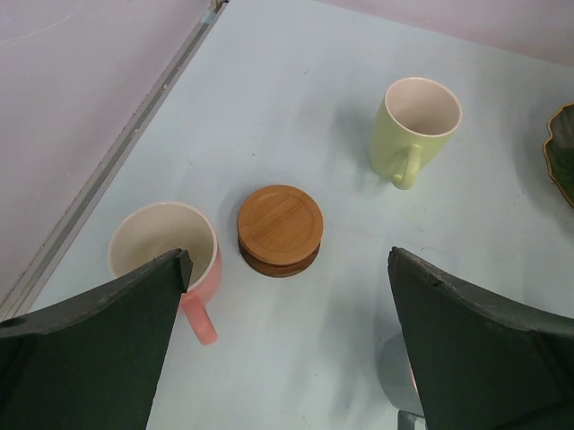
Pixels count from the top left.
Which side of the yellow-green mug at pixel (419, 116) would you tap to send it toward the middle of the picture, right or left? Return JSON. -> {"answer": "right"}
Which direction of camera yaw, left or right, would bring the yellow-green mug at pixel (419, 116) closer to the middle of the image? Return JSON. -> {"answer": "right"}
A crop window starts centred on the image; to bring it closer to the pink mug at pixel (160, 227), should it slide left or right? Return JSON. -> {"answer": "left"}
